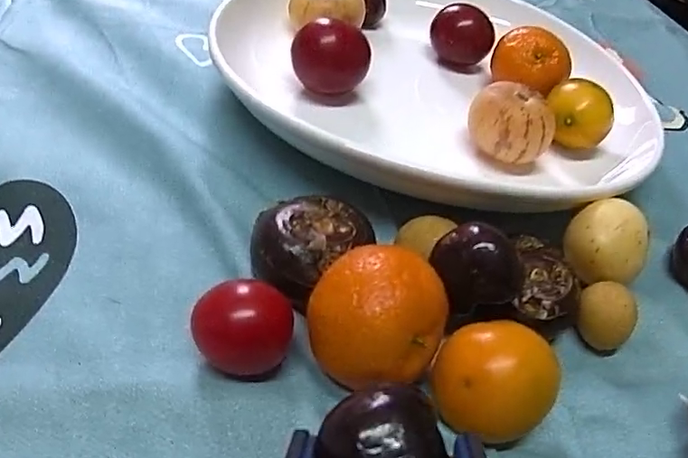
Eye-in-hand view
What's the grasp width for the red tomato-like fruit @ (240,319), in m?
It's about 0.031 metres across.
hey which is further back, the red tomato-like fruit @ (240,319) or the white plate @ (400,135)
Looks like the white plate.
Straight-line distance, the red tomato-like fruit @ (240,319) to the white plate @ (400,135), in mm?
I'd say 140 millimetres.
